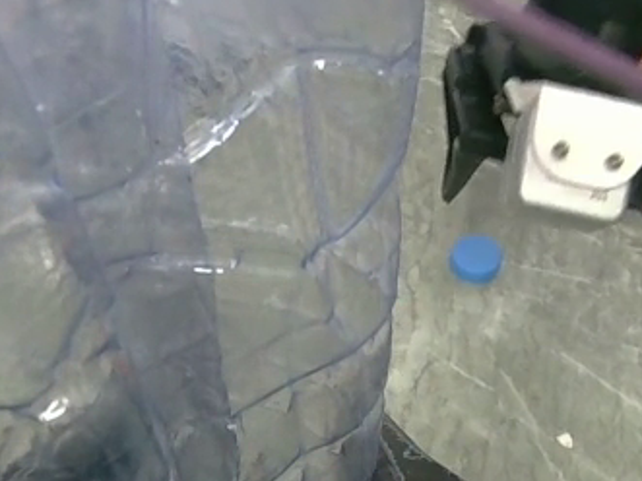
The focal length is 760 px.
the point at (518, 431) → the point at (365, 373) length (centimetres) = 37
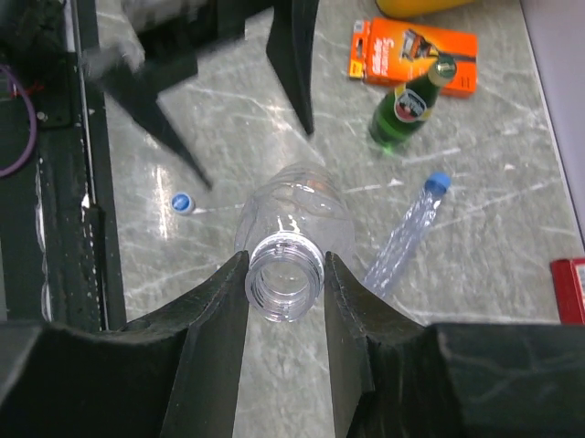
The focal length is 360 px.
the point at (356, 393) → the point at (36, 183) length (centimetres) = 59
